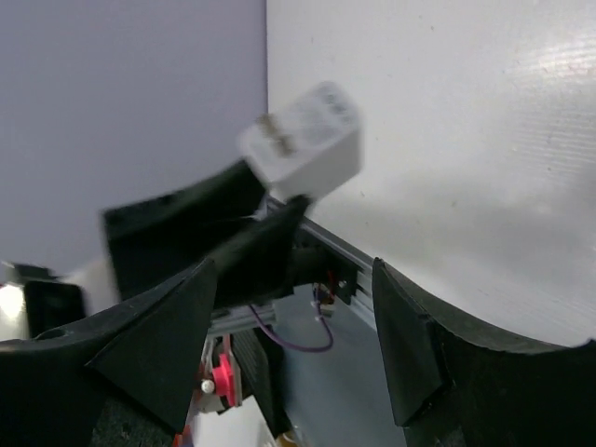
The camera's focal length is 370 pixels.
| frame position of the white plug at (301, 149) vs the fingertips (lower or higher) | higher |
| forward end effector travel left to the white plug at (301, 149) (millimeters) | 48 |
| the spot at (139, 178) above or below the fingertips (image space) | above |
